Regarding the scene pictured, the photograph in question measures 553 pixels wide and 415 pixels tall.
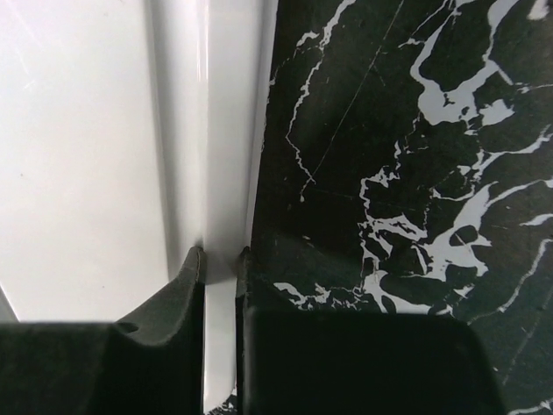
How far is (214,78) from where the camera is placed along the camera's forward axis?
126 millimetres

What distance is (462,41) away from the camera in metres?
0.11

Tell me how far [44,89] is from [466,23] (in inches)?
5.45

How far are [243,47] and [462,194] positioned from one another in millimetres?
85

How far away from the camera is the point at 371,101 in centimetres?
12.6

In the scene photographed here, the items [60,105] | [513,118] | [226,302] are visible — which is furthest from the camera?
[226,302]

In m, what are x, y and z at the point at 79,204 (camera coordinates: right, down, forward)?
(-0.079, -0.001, 0.145)

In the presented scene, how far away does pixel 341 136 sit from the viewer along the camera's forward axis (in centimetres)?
13.5

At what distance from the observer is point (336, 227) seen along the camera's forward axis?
0.15 metres

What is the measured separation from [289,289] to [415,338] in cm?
14.8

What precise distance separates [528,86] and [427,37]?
0.03 meters

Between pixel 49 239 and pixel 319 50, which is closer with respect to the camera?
pixel 319 50

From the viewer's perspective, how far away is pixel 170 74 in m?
0.14

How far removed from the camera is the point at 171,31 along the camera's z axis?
13.0 centimetres

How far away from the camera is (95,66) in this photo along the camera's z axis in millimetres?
131

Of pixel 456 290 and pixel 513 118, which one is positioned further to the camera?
pixel 456 290

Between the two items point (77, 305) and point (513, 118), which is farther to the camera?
point (77, 305)

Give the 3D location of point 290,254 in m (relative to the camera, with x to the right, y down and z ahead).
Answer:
(0.006, 0.021, 0.168)

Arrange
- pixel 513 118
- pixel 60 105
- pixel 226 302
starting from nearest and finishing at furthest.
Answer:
pixel 513 118
pixel 60 105
pixel 226 302

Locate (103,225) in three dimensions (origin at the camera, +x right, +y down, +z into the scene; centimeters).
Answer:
(-7.1, 0.7, 14.9)

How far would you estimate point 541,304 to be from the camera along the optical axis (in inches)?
5.20

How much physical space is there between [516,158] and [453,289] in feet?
0.17

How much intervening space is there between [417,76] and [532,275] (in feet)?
0.24
